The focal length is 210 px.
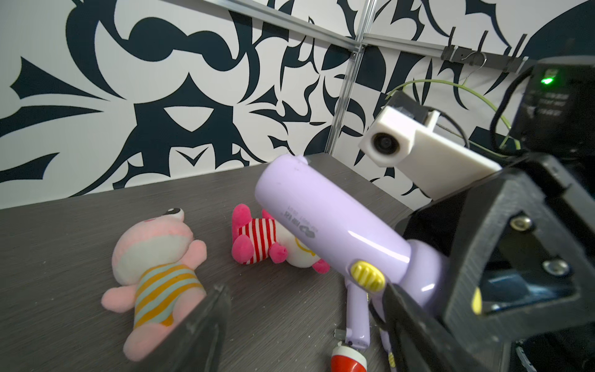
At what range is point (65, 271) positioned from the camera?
0.318 meters

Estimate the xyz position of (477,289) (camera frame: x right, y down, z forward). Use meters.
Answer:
(0.074, 0.044, 0.088)

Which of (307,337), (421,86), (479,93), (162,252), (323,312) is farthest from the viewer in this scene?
(421,86)

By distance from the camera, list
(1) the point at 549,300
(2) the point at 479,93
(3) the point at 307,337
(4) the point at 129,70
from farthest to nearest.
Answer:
(2) the point at 479,93, (4) the point at 129,70, (3) the point at 307,337, (1) the point at 549,300

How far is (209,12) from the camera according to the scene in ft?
1.535

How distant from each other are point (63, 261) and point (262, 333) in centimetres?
33.3

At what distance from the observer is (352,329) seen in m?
0.317

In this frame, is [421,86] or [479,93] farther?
[421,86]

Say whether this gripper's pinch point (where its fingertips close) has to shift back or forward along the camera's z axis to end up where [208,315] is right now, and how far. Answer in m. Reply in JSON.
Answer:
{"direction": "back", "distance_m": 0.021}

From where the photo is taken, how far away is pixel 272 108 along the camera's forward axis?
0.699 metres

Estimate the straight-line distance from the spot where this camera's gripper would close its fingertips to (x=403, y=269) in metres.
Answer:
0.049

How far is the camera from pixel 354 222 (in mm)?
105

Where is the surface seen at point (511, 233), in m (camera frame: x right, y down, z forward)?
(0.104, 0.026, 0.103)

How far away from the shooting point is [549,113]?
0.145 metres

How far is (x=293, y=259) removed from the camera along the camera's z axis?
384 millimetres

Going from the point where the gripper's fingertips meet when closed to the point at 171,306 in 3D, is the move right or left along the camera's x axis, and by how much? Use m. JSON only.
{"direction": "left", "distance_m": 0.159}

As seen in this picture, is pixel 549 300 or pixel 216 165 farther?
pixel 216 165

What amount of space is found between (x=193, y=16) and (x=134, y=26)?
0.381 ft

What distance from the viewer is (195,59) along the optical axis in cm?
49.2

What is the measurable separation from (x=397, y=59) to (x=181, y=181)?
2.613ft

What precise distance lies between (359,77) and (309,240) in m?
0.883

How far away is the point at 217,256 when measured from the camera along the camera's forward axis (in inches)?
15.70

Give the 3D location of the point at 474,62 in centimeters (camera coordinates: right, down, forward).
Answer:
(46.9, -29.9, 56.9)

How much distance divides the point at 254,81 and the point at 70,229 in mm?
513

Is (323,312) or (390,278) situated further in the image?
(323,312)

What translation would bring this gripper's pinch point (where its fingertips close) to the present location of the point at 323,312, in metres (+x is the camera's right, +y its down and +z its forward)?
(0.035, 0.165, 0.261)
